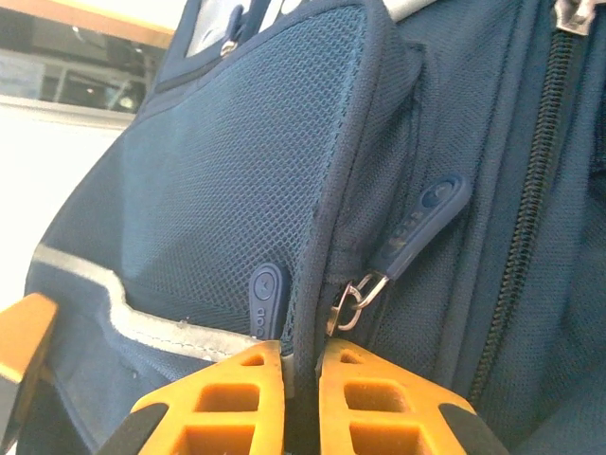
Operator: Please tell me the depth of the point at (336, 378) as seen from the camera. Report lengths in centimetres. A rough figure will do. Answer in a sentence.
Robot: The photo places the point at (336, 378) at a depth of 7 cm.
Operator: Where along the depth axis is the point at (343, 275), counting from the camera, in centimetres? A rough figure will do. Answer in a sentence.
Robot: The point at (343, 275) has a depth from the camera of 9 cm.
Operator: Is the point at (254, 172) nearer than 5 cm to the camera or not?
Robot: No
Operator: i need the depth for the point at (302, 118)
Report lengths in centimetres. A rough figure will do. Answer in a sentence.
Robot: The camera sees the point at (302, 118) at a depth of 10 cm.
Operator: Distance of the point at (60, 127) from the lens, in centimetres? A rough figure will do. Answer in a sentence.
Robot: Relative to the camera, the point at (60, 127) sits at a depth of 65 cm.
